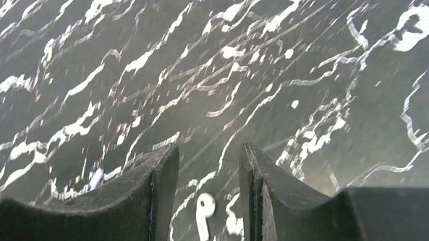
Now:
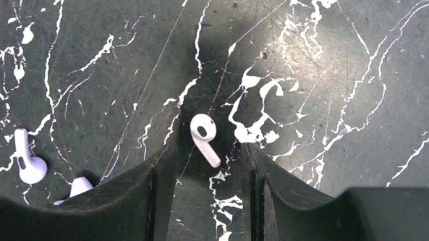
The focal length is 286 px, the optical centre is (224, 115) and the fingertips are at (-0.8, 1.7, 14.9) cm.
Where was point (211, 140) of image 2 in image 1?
[208, 217]
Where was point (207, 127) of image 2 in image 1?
[208, 203]
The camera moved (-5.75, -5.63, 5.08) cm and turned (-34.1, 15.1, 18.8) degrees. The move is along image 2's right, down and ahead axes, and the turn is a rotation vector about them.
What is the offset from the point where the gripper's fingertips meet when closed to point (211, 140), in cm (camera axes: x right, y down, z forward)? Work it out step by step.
Match in image 1: (208, 217)
Lens distortion: small
With the camera's turn undone = (208, 217) rotated by (34.1, -15.1, -18.8) degrees = (137, 57)
Shift in y = 57 − 140 = -83 px
Pixels from centre = 57 − 115 = -58 px
Depth = (focal length × move down − pixels from centre × move ahead) ÷ shift = (286 × (-5.63) − (-58) × 5.08) ÷ (-83) = (-1610.18 − (-294.64)) ÷ (-83) = -1315.54 ÷ (-83) = 15.8 cm
Right of the camera = (x − centre x) × depth ÷ focal length = (211 − 224) × 15.8 ÷ 286 = -0.7 cm
Down from the camera = (y − centre y) × depth ÷ focal length = (140 − 115) × 15.8 ÷ 286 = 1.4 cm
Offset = (right, down, depth) − fingertips = (-0.7, 1.4, 15.8) − (-0.8, 1.7, 14.9) = (0.1, -0.3, 0.9) cm
Between the fingers? maybe
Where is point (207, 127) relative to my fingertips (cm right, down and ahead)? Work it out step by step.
Match in image 1: (208, 203)
Lens distortion: small
With the camera's turn undone = (208, 203) rotated by (34.1, -15.1, -18.8) degrees = (131, 44)
Shift in y = 44 − 127 = -83 px
Pixels from centre = 44 − 115 = -71 px
Depth = (focal length × move down − pixels from centre × move ahead) ÷ shift = (286 × (-5.63) − (-71) × 5.08) ÷ (-83) = (-1610.18 − (-360.68)) ÷ (-83) = -1249.5 ÷ (-83) = 15.1 cm
Right of the camera = (x − centre x) × depth ÷ focal length = (207 − 224) × 15.1 ÷ 286 = -0.9 cm
Down from the camera = (y − centre y) × depth ÷ focal length = (127 − 115) × 15.1 ÷ 286 = 0.6 cm
Offset = (right, down, depth) − fingertips = (-0.9, 0.6, 15.1) − (-0.8, 1.7, 14.9) = (-0.1, -1.1, 0.2) cm
Between the fingers? maybe
